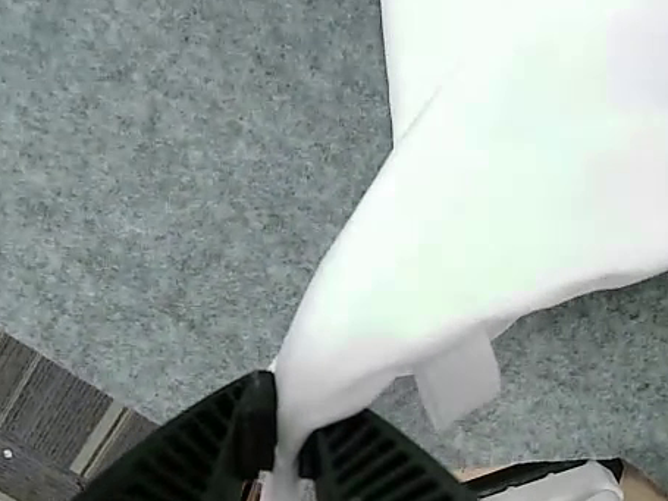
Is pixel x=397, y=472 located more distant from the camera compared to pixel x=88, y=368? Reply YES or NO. NO
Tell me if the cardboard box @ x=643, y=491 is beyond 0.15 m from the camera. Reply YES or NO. YES
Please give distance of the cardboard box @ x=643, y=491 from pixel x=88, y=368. approximately 0.222 m
